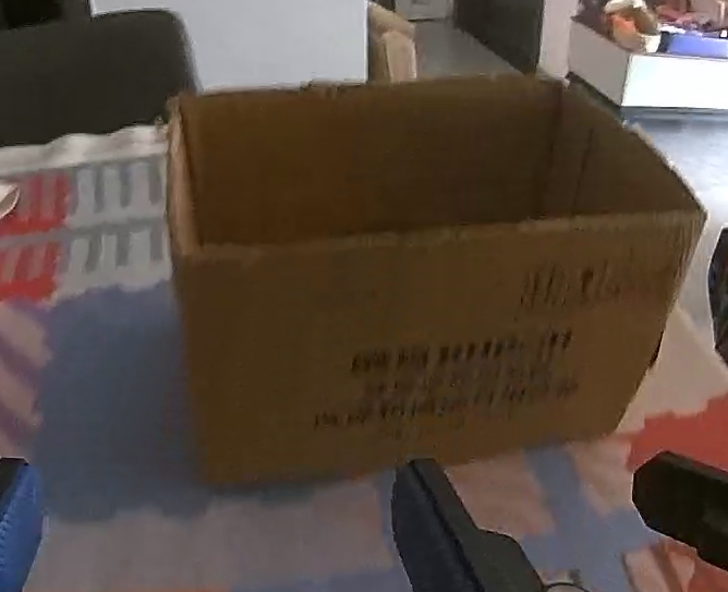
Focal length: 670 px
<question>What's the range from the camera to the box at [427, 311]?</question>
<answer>About 0.262 m</answer>
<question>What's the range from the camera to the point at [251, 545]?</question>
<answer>About 0.297 m</answer>
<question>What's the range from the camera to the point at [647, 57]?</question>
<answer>About 2.044 m</answer>
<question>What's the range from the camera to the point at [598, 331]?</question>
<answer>About 0.294 m</answer>
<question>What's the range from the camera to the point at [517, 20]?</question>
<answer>About 2.952 m</answer>
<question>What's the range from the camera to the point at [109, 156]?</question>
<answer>About 0.607 m</answer>
